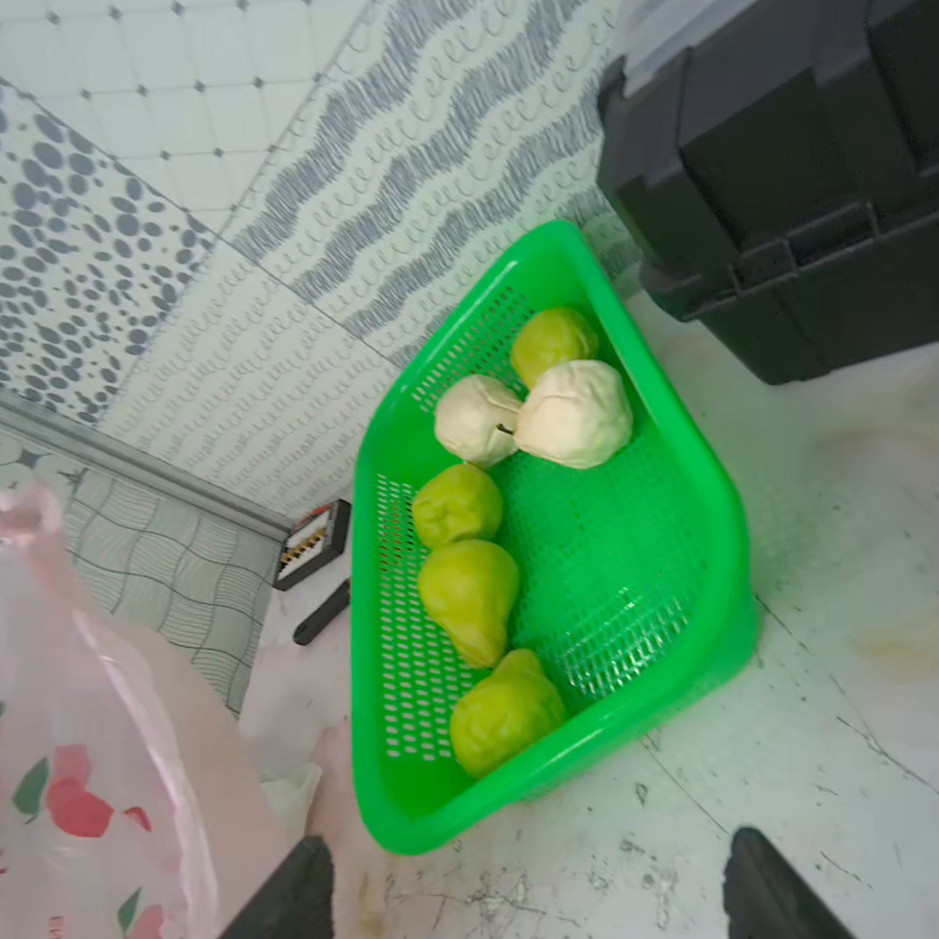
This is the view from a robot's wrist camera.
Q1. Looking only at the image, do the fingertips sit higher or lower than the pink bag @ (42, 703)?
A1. lower

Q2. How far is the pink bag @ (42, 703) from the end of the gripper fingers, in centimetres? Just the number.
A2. 31.0

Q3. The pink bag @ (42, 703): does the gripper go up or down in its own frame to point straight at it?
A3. down

